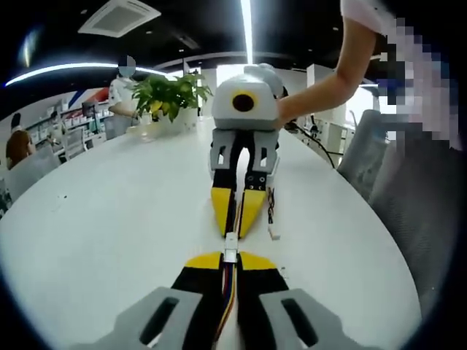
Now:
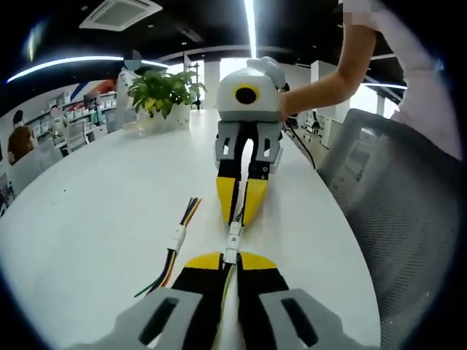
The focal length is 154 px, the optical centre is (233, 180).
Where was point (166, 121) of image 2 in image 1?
[172, 125]
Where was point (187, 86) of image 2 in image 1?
[193, 89]
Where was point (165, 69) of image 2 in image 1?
[163, 76]
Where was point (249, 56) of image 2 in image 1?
[245, 62]
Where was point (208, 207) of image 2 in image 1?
hidden
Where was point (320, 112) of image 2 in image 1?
[318, 116]
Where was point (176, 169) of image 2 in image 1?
[198, 172]
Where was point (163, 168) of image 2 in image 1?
[181, 172]
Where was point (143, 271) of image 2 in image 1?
hidden
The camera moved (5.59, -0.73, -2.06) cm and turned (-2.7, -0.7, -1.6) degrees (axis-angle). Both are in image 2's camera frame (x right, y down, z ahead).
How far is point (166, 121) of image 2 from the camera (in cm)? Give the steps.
Match in image 1: (172, 125)
Lens distortion: too large to triangulate
Depth ≈ 62.6 cm
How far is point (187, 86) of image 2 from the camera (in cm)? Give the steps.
Match in image 1: (193, 89)
Lens distortion: too large to triangulate
Depth ≈ 59.5 cm
